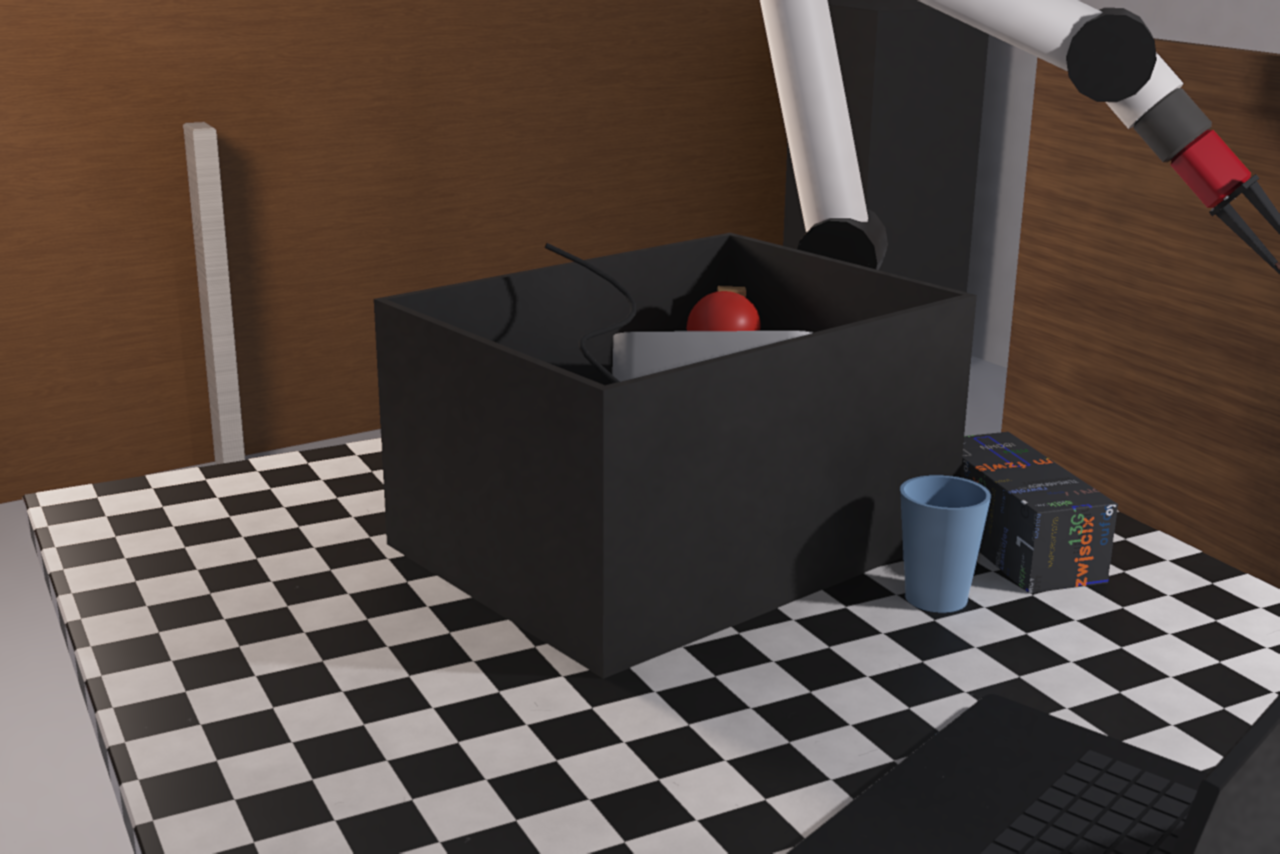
The 3D distance between the cup located at (941, 539) and the box located at (1039, 516) comes to four inches.
Depth-wise, the cup located at (941, 539) exceeds the surface at (1158, 764) by eight inches.
Comparing how far the surface at (1100, 850) and the surface at (992, 481) are from the camera, the farther is the surface at (992, 481).
